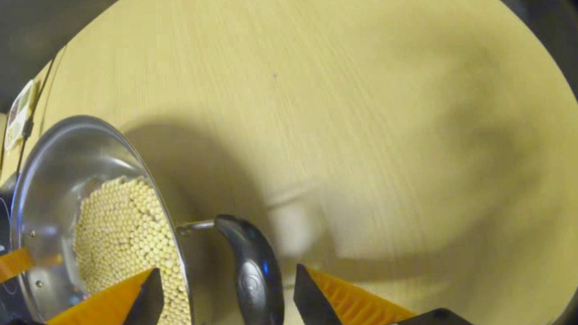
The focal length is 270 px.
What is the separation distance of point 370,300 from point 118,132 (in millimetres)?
178

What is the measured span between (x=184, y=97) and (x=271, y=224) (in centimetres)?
15.5

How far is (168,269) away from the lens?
188 millimetres

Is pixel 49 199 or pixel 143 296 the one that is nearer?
pixel 143 296

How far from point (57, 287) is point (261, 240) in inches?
11.93

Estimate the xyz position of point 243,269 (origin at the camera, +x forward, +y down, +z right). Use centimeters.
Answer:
(10.1, 5.0, -1.7)

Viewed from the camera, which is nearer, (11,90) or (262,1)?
(262,1)

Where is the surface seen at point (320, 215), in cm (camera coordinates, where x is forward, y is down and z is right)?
(17.7, 4.0, 2.2)

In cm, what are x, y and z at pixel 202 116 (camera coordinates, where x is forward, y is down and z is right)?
(21.9, -4.6, -7.4)

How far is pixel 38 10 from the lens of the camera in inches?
9.33

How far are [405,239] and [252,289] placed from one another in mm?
111

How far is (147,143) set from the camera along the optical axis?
23.0 centimetres

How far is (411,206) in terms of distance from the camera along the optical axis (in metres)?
0.163

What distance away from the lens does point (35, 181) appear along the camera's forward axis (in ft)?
0.601

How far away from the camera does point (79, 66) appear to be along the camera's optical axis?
0.318 metres

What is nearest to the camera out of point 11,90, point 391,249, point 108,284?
point 391,249

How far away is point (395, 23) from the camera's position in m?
0.189

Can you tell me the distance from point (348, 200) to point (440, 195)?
6.6cm

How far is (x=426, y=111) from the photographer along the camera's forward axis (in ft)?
0.563

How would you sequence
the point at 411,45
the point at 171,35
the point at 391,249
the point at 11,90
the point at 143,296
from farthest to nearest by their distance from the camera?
1. the point at 11,90
2. the point at 171,35
3. the point at 411,45
4. the point at 391,249
5. the point at 143,296

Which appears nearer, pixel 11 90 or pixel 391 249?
pixel 391 249

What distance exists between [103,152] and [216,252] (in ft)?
0.479

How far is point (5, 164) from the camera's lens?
1.167 feet
